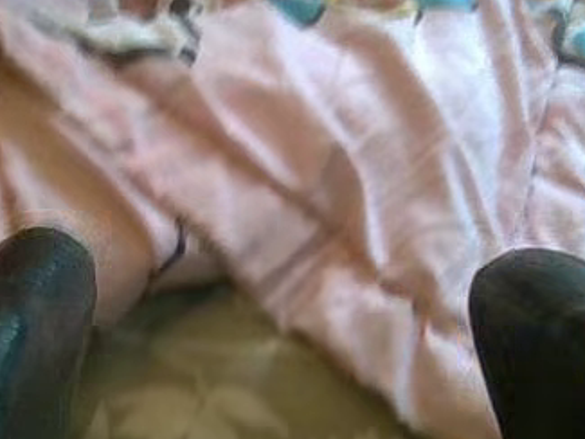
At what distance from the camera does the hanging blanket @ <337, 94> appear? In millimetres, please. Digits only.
413
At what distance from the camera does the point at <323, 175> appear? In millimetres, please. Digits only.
374
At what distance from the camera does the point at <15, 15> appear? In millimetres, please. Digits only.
362
